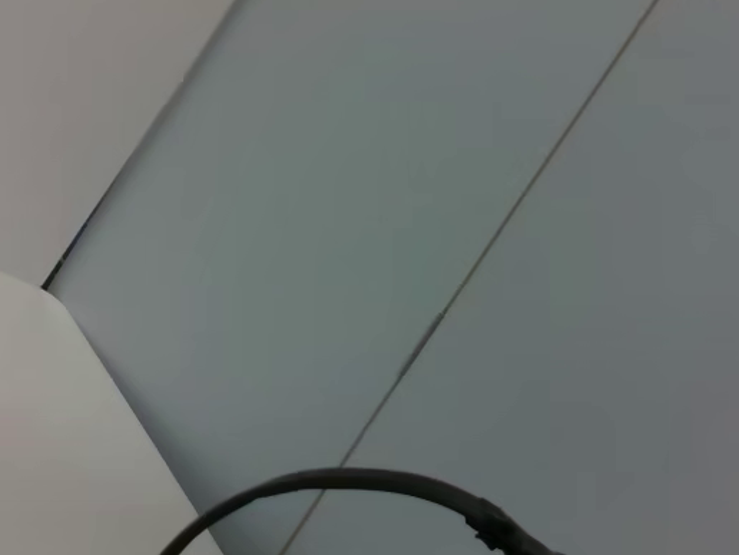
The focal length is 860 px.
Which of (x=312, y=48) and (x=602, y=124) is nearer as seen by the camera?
(x=602, y=124)

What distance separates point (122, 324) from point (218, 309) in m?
0.11

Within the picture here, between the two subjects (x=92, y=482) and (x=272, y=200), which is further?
(x=272, y=200)

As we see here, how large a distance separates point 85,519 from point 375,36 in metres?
0.39

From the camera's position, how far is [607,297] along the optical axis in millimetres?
460

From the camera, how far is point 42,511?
46.3 cm

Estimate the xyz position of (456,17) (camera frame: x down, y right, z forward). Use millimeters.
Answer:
(-181, 61, 606)

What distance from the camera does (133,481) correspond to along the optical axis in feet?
1.84

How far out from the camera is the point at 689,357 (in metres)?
0.42

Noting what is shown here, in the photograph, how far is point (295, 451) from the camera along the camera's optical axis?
572 millimetres

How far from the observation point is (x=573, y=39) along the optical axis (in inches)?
21.21

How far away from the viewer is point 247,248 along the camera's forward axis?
2.185ft

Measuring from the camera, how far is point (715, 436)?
39.4cm

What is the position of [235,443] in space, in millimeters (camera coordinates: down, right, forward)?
(116, -93, 606)

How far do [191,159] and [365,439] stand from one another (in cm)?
32.3

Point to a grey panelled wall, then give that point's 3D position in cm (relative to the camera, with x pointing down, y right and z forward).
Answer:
(481,136), at (-9.1, 7.3, 55.9)

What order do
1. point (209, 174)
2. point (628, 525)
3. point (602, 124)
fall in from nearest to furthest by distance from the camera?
point (628, 525), point (602, 124), point (209, 174)

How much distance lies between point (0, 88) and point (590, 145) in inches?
18.54
